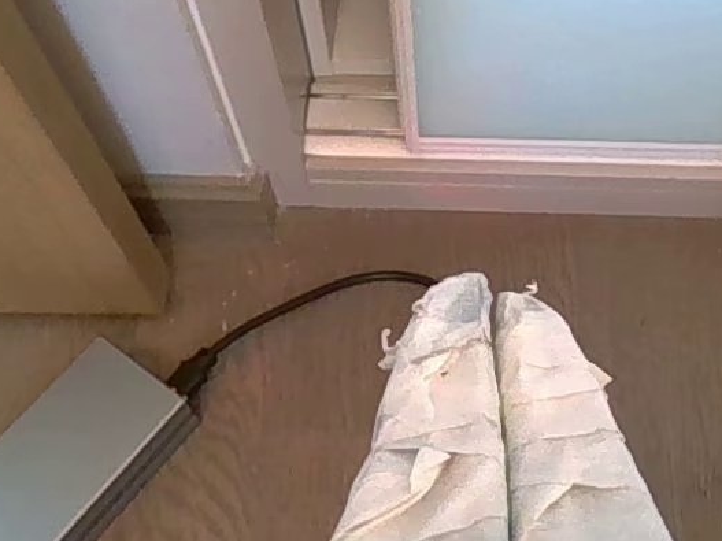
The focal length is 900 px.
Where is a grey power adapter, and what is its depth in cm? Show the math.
Position in the image: (29, 507)
Endpoints: (7, 431), (104, 527)
Span in pixels = √((104 − 7)² + (527 − 431)²) = 136 px
Real span ≈ 10.7 cm
Depth = focal length × real span ÷ span in pixels = 900 × 10.7 ÷ 136 = 70.8 cm
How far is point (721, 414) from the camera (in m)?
0.747
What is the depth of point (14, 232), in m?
0.655
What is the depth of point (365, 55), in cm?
83.1
